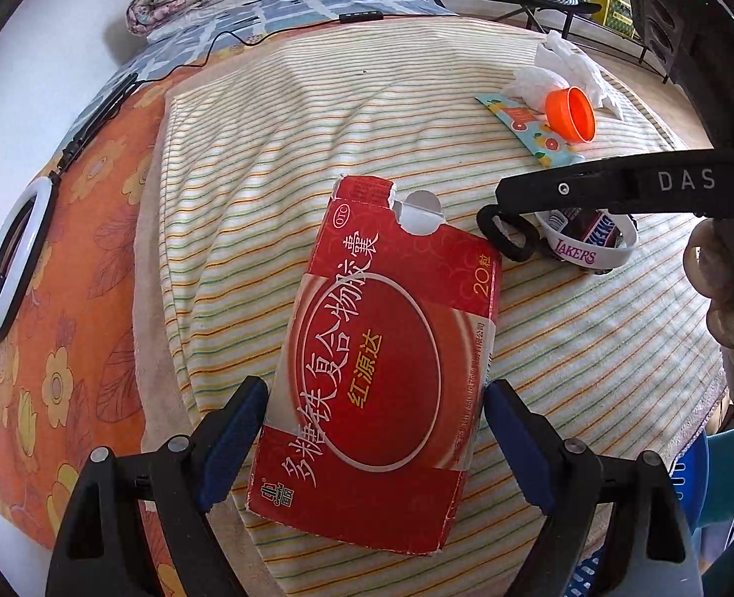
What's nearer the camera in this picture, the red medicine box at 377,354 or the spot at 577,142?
the red medicine box at 377,354
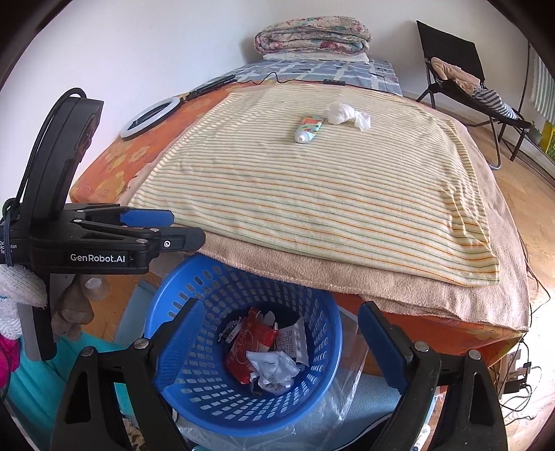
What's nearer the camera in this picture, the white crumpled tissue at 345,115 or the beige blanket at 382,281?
the beige blanket
